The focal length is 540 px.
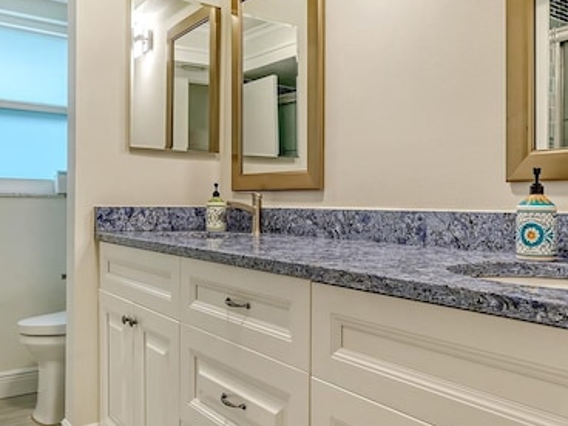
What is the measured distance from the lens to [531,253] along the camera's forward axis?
117 centimetres

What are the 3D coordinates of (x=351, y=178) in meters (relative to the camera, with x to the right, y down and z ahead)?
(0.23, -0.12, 1.82)

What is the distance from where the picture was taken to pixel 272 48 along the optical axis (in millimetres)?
2162

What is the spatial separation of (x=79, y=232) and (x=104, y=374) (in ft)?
1.81

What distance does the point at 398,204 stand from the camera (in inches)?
64.8

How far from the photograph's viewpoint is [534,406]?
682 mm

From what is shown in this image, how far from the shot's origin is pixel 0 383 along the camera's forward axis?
9.55 feet

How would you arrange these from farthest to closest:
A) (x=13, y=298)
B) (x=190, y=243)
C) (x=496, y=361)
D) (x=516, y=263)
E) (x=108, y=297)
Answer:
(x=13, y=298), (x=108, y=297), (x=190, y=243), (x=516, y=263), (x=496, y=361)

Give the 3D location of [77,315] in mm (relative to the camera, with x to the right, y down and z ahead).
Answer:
(-791, 395, 2145)

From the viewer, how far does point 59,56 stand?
3.17m

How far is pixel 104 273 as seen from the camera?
2.13 meters

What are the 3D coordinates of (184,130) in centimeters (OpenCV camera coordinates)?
(-43, -36, 240)

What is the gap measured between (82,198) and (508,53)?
1616 mm

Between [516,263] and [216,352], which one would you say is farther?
[216,352]

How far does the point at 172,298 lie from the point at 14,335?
1.78 m

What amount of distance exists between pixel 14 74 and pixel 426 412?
300 centimetres

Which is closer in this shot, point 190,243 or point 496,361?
point 496,361

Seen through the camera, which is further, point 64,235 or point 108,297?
point 64,235

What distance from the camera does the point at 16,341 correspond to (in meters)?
2.96

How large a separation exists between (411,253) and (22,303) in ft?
7.97

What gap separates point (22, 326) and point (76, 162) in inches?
34.6

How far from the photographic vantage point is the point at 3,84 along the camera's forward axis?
303cm

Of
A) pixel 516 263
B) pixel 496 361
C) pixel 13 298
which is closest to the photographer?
pixel 496 361
